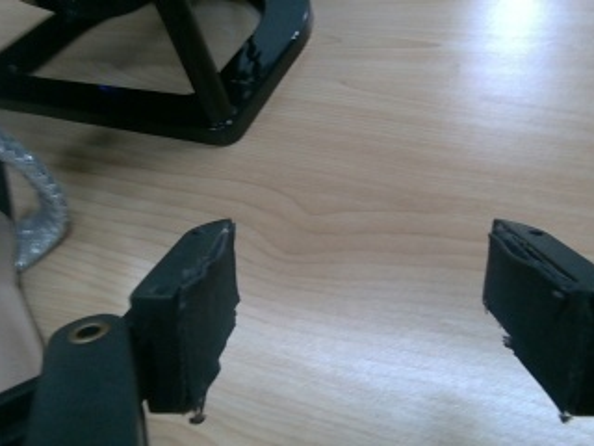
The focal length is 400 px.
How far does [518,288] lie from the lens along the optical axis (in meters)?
0.083

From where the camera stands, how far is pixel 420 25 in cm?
29.3

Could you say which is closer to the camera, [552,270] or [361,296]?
[552,270]

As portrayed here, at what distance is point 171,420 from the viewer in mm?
166

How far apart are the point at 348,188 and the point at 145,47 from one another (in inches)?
9.38

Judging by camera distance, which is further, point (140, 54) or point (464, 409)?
point (140, 54)

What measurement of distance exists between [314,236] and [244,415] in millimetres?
86

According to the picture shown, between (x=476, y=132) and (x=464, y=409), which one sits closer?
(x=464, y=409)

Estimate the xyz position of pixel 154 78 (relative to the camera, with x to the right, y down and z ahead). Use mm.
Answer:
(-108, -110, 316)

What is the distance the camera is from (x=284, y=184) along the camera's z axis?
22.8 cm

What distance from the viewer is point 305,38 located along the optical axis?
0.304m

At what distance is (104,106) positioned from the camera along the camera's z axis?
0.288 m

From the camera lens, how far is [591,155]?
7.84 inches

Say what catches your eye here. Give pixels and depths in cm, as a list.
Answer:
- sparkly strap (52, 212): 22.5 cm

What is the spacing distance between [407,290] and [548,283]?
0.107m

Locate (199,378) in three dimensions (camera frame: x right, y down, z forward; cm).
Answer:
(-1.8, 3.0, 7.8)

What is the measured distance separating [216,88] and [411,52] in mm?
138

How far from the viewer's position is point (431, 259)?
0.184 m
